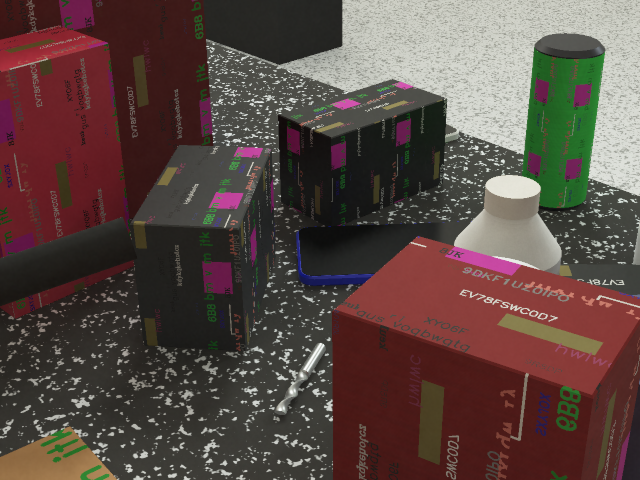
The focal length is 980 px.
Operator: Of pixel (528, 120) and the box at (205, 247), which lies nearer to the camera?
Robot: The box at (205, 247), by the look of it.
Operator: So how far away from us is pixel (401, 187) in this picture? A rough figure will do.
Robot: The camera is 32 inches from pixel (401, 187).
Operator: How far into the scene is the can at (562, 117), counting from the camera? A rough figure will do.
Robot: Around 30 inches.
Operator: Pixel (70, 188) nearer to the lens than pixel (630, 412)?
Robot: No
Operator: Could you estimate how far pixel (589, 270) is from the camera? A rough figure will do.
Robot: Depth: 26 inches.
Operator: Find the depth of pixel (43, 175). A rough figure will do.
Robot: The camera is 25 inches from pixel (43, 175).
